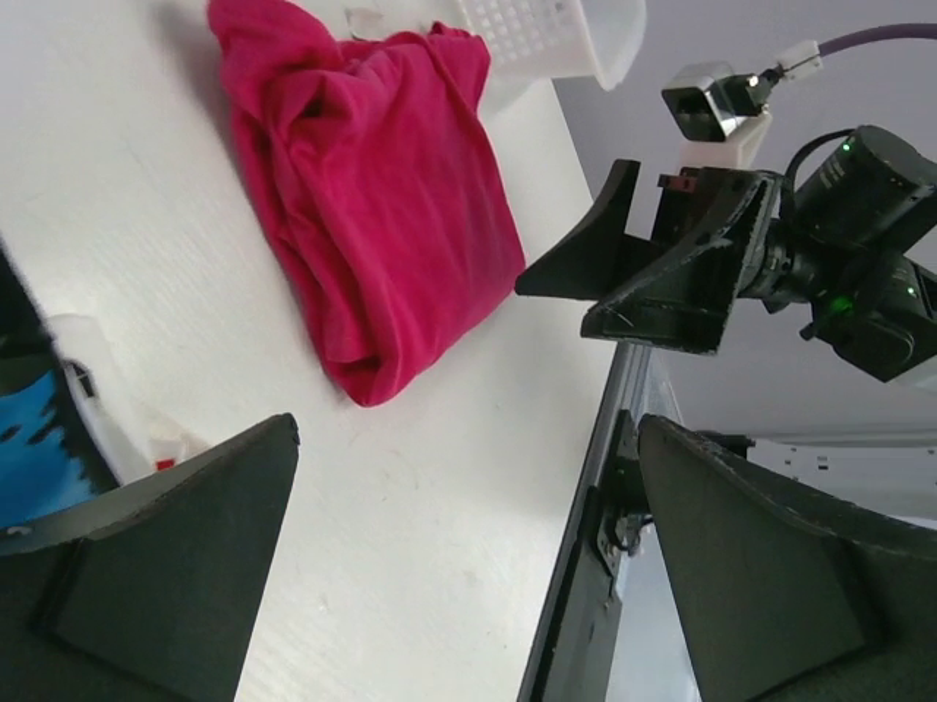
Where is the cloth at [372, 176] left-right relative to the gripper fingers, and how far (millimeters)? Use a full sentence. The arm's lateral step to align the jaws with the cloth at [372, 176] is 56 mm left.
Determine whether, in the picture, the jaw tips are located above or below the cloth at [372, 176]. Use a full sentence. In the picture, the jaw tips are below the cloth at [372, 176].
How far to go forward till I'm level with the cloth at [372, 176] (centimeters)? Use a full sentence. The cloth at [372, 176] lies ahead of the gripper tips, along the gripper axis, by 21 cm.
